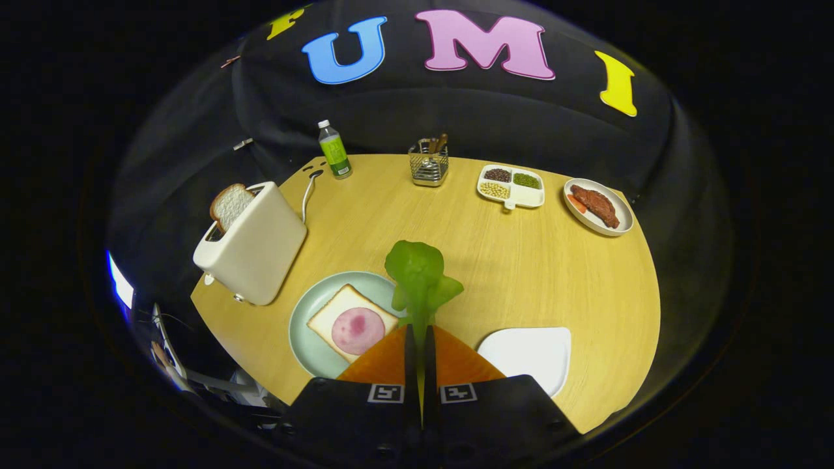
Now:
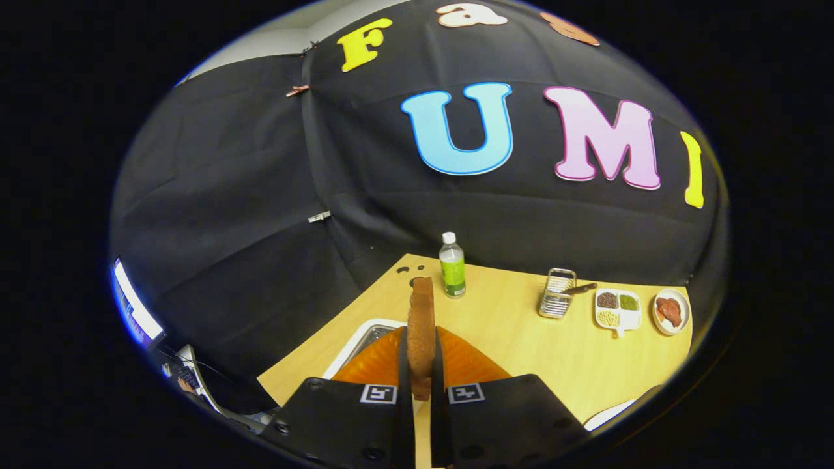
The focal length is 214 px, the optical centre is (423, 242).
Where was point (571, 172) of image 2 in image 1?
[441, 64]
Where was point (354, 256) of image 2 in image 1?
[275, 171]
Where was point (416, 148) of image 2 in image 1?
[311, 73]
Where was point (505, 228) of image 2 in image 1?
[388, 119]
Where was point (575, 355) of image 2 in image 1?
[444, 221]
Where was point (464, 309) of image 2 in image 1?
[344, 187]
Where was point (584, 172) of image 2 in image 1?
[454, 64]
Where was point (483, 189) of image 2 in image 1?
[365, 89]
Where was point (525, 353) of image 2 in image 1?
[389, 219]
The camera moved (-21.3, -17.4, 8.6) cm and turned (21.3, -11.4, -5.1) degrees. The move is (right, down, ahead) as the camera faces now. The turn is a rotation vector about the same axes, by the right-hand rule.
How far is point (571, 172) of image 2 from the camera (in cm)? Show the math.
Same point in image 1: (441, 64)
Lens distortion: too large to triangulate
Depth ≈ 45.2 cm
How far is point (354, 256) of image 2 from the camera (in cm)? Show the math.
Same point in image 1: (275, 171)
Lens distortion: too large to triangulate
Depth ≈ 104.8 cm
